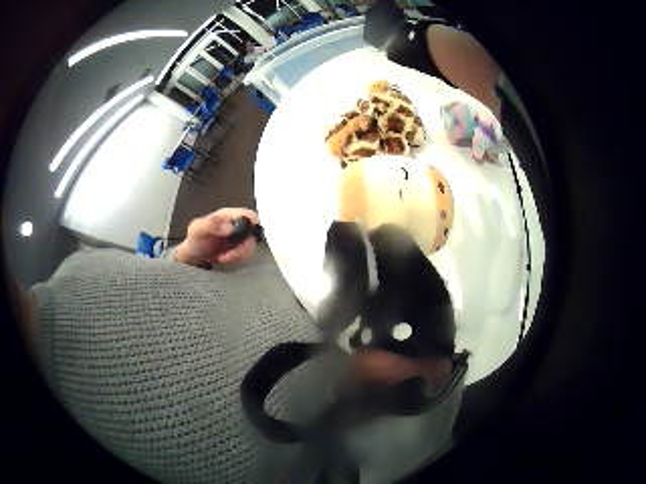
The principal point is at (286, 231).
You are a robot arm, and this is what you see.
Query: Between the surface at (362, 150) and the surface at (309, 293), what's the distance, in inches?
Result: 8.9
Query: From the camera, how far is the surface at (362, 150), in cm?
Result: 19.7
